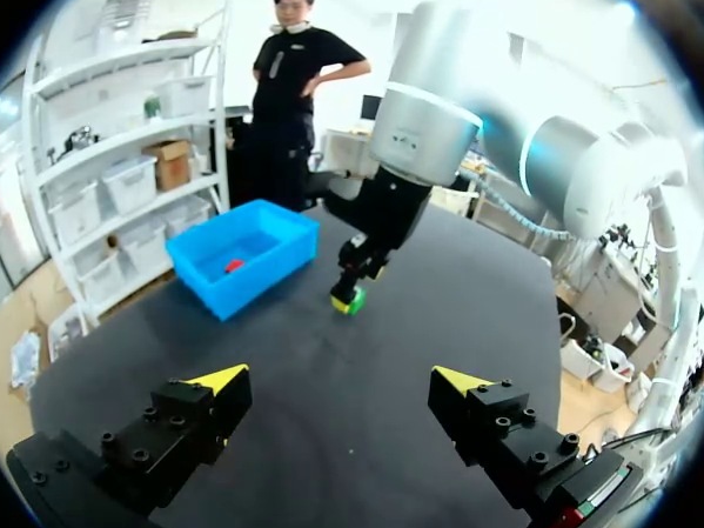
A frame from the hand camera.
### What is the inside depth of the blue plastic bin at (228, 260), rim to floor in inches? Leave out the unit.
3

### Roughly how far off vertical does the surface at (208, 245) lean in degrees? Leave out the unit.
6

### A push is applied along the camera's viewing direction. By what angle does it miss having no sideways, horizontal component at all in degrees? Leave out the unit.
54

